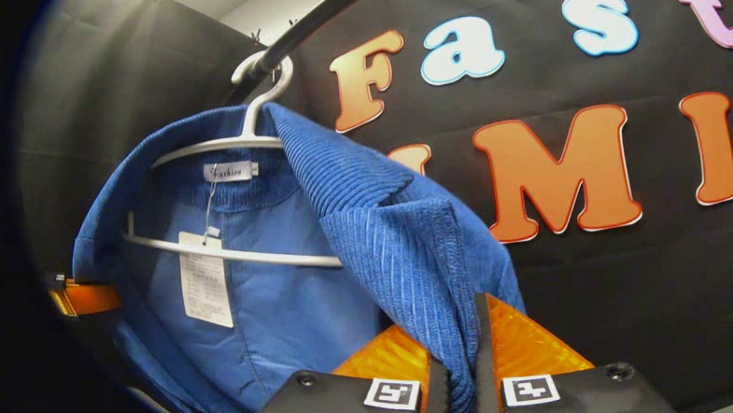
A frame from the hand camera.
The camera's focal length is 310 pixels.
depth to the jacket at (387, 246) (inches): 4.7
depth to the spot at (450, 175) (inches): 26.9
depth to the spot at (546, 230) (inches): 22.7
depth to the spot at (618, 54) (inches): 17.8
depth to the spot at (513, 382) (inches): 2.5
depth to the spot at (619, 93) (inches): 18.2
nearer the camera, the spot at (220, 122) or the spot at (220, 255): spot at (220, 255)
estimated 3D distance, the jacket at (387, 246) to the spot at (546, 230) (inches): 23.6
